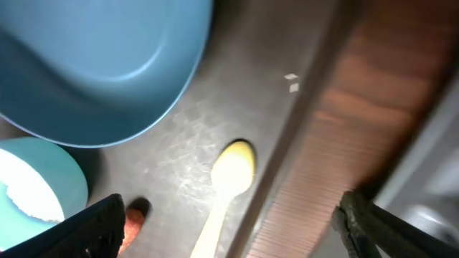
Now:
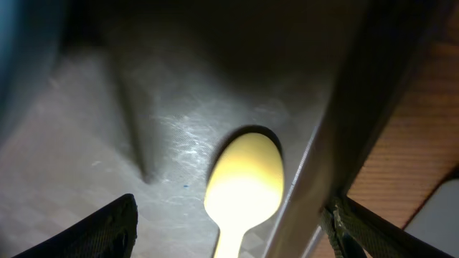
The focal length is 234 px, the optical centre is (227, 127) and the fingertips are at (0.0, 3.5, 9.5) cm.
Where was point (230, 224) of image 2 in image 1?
[223, 192]
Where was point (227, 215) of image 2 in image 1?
[223, 185]
